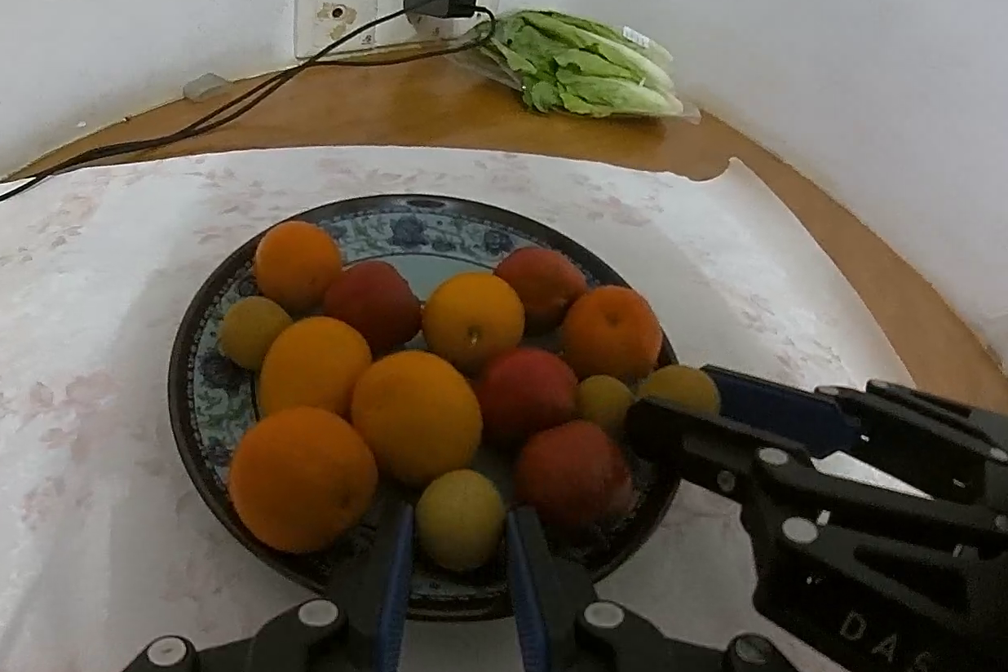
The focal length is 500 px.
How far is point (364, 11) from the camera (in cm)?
37.7
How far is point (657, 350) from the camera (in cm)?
16.5
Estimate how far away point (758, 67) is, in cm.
42.6
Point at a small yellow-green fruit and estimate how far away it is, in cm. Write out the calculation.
Position in the image: (458, 511)
Opposite edges: (434, 561), (486, 478)
Size in pixels = √((486 - 434)² + (561 - 478)²) = 98 px
True size ≈ 2.4 cm
Depth = focal length · true size / size in pixels = 500 · 2.4 / 98 = 12.2 cm
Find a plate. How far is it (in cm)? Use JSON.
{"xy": [435, 239], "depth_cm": 21.3}
